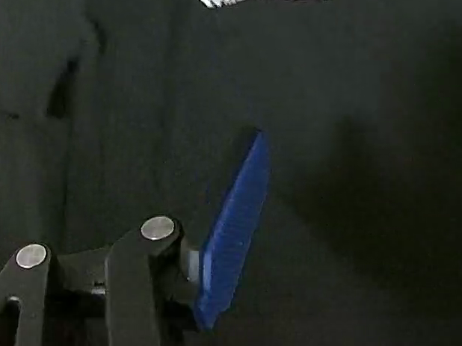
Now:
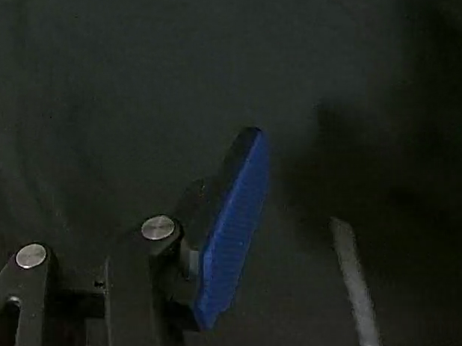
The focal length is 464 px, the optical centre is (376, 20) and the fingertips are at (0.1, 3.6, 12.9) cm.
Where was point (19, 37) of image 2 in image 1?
[160, 156]
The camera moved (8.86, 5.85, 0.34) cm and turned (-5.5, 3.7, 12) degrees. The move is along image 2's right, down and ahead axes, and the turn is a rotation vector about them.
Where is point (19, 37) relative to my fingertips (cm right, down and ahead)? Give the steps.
Match in image 1: (160, 156)
Lens distortion: too large to triangulate
Estimated depth: about 19.4 cm
Right of the camera: about -19.2 cm
Down from the camera: about 0.9 cm
Offset = (right, down, depth) - fingertips = (-19.2, 0.9, 19.4) - (0.1, 3.6, 12.9) = (-19.3, -2.7, 6.5) cm
Between the fingers? no
